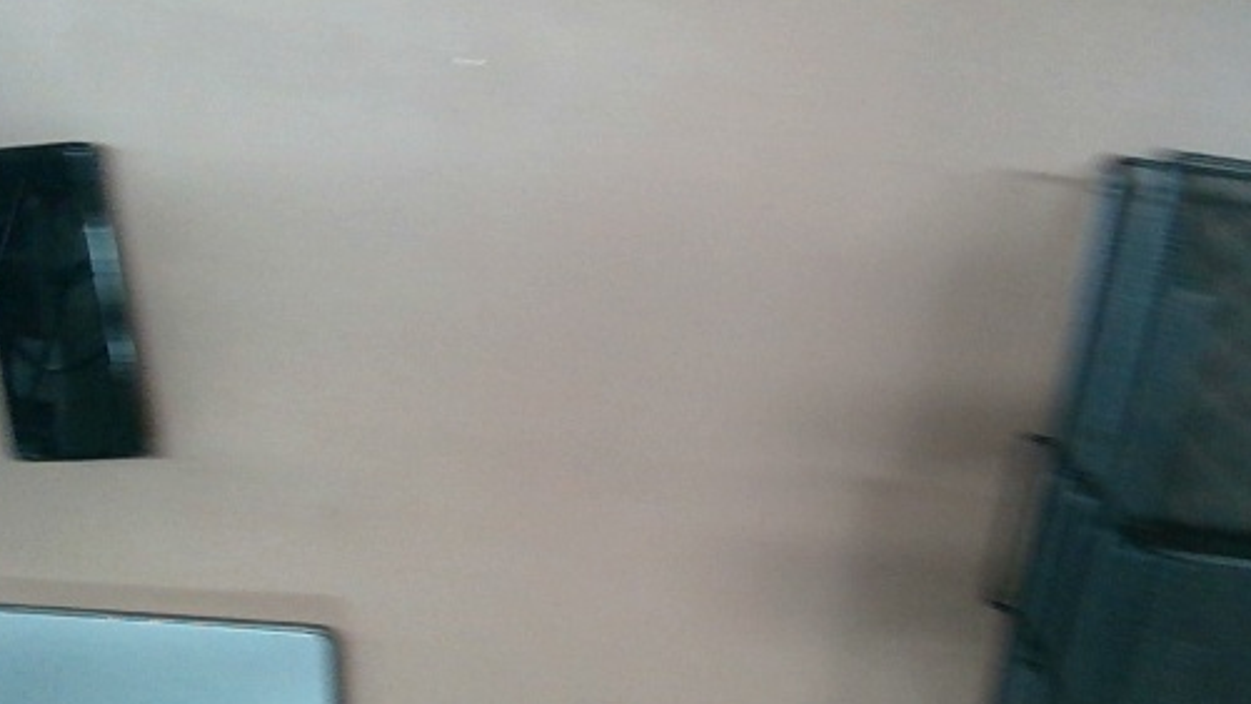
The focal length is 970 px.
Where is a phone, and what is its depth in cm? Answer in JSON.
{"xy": [46, 243], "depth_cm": 48.0}
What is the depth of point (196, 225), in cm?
47.5
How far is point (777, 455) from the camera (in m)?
0.48
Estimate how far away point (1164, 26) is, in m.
0.43
